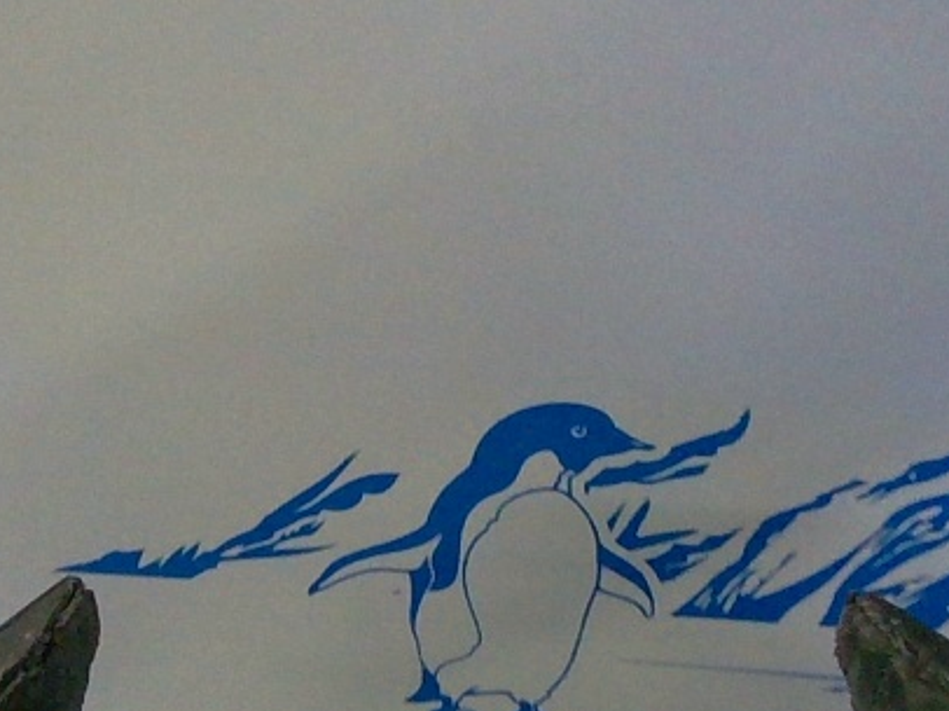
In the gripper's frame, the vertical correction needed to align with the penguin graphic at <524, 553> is 3in down.
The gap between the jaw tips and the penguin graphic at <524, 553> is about 6in.
